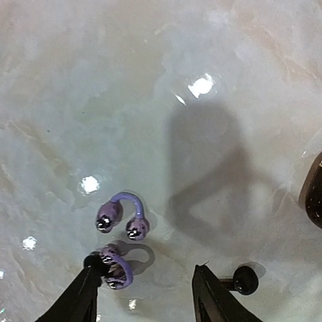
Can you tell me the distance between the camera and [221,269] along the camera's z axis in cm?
13.0

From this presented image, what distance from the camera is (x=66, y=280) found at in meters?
0.157

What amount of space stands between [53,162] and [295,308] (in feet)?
0.666

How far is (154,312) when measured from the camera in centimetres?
14.7

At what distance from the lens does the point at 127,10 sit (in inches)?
4.28

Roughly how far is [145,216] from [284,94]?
0.336 feet

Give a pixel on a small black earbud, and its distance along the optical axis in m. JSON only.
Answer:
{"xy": [244, 278], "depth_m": 0.119}

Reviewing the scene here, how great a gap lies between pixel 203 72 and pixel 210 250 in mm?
100

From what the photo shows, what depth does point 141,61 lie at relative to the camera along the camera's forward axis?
0.373ft

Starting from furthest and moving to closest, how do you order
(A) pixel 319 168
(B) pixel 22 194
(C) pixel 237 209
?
1. (B) pixel 22 194
2. (C) pixel 237 209
3. (A) pixel 319 168

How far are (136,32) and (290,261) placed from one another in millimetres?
164

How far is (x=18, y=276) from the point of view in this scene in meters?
0.171

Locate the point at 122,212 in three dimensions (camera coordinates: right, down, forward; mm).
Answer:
(-23, 31, 133)

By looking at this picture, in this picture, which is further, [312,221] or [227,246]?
[227,246]

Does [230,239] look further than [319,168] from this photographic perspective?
Yes

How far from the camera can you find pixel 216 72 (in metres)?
0.108

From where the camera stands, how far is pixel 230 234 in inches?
4.88

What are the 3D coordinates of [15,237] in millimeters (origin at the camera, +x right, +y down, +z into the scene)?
(-123, 66, 159)
